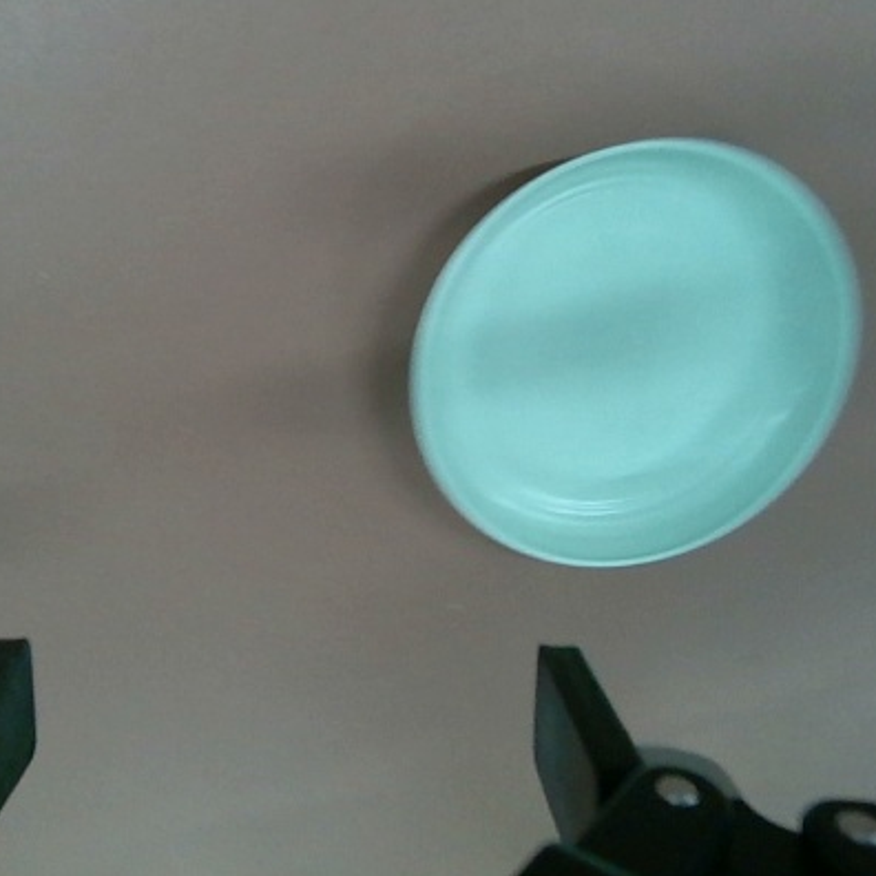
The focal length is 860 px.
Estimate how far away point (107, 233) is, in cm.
36.3
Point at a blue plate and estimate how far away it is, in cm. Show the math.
Position in the image: (635, 350)
Endpoints: (414, 352), (857, 352)
Apparent size = 857 − 414 = 443 px
Real size ≈ 20.0 cm
Distance = focal length × real size / apparent size = 860 × 20.0 / 443 = 38.8 cm
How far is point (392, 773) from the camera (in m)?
0.473
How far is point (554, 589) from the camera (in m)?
0.440
